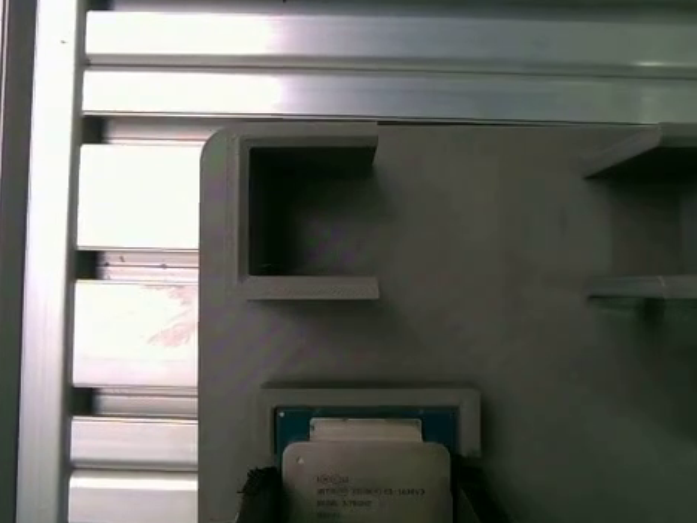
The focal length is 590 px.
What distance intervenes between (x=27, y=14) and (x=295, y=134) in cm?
10.5

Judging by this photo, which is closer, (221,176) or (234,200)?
(234,200)

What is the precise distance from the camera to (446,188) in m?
0.167

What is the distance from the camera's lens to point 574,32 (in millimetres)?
175

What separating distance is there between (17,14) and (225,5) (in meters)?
0.062

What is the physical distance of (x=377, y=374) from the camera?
0.165 metres

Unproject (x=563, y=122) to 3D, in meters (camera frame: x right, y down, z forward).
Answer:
(0.063, -0.041, 0.175)

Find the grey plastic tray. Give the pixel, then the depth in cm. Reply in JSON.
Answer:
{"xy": [523, 340], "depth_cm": 16.6}

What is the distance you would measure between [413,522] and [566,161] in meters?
0.105

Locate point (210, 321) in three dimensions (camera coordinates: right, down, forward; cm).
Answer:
(-3.9, 1.7, 16.4)

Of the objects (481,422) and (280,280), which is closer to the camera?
(280,280)

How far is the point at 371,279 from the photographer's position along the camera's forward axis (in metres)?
0.127

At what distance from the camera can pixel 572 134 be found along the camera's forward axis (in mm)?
167

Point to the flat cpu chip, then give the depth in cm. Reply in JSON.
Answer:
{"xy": [365, 517], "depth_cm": 14.5}

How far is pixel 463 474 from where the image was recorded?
14.6cm

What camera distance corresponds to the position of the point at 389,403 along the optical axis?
0.151 m

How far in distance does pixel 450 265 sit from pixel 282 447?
2.62 inches

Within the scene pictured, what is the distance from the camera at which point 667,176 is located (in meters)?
0.160
